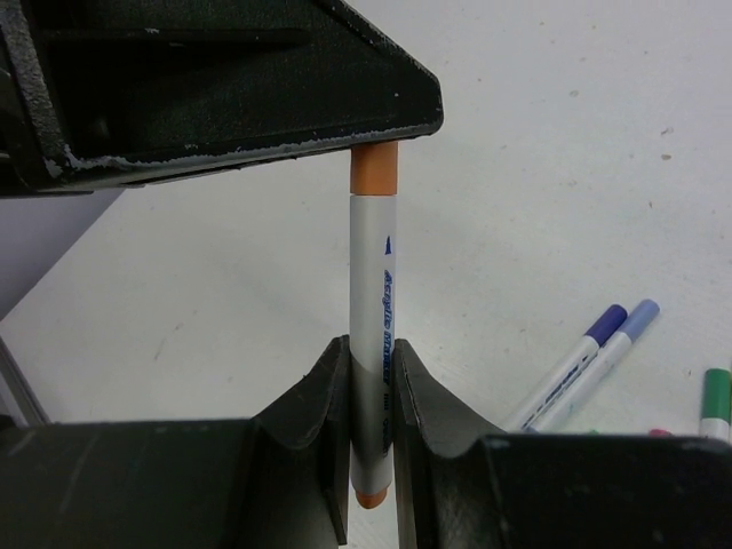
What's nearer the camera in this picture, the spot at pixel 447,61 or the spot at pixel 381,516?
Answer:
spot at pixel 381,516
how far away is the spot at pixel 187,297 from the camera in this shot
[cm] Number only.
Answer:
46
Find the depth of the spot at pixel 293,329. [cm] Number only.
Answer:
39
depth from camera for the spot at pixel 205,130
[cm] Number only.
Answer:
9
